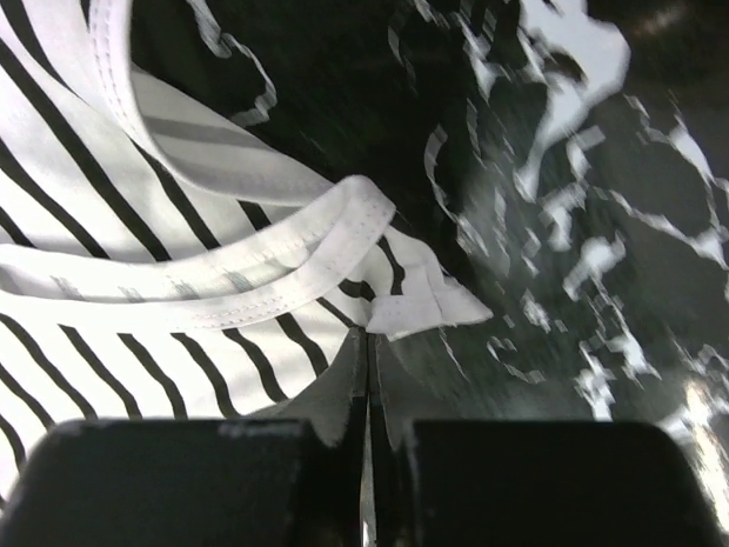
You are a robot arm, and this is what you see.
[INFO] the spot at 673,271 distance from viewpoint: 14.5 cm
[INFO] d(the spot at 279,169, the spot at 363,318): 5.5 cm
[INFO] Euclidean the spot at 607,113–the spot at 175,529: 14.4 cm
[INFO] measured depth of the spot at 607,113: 13.0 cm
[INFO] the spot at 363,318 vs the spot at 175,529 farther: the spot at 363,318
